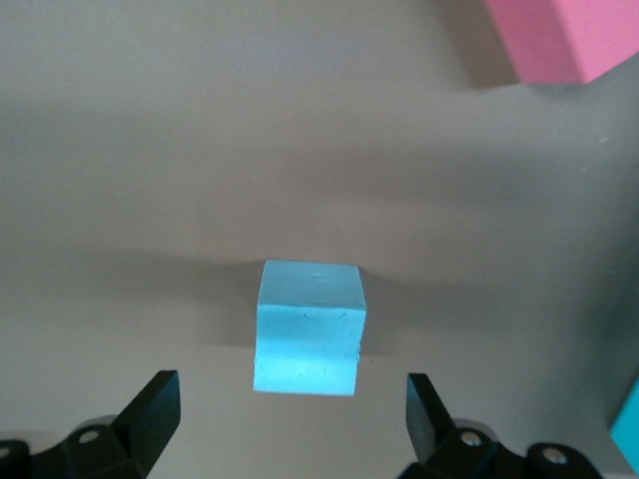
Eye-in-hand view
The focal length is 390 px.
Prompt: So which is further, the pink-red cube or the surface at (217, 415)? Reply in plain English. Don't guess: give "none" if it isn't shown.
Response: The surface at (217, 415), it's more distant.

